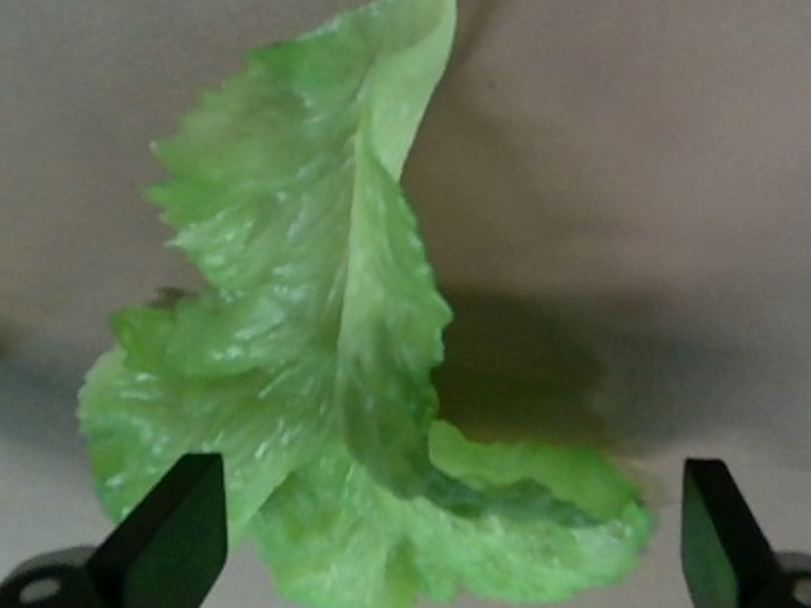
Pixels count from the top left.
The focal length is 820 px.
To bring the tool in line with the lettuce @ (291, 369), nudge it left.
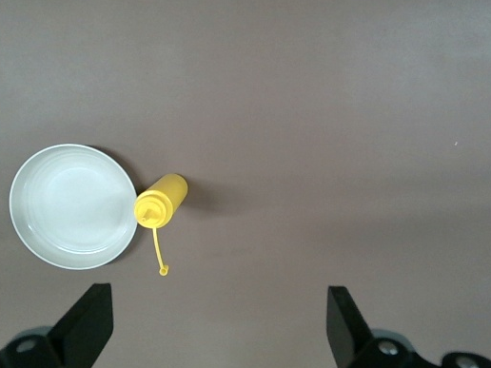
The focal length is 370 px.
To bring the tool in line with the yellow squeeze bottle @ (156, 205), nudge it left.
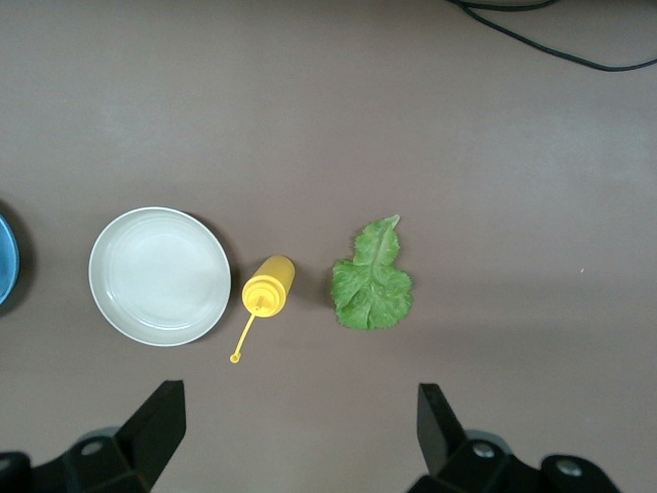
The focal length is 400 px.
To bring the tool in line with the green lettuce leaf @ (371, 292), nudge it right.
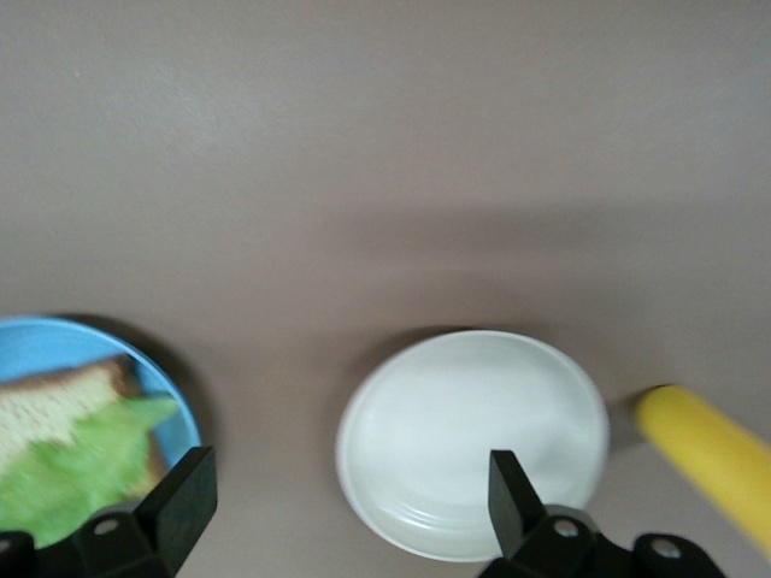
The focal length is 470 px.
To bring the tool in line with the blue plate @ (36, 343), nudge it left.
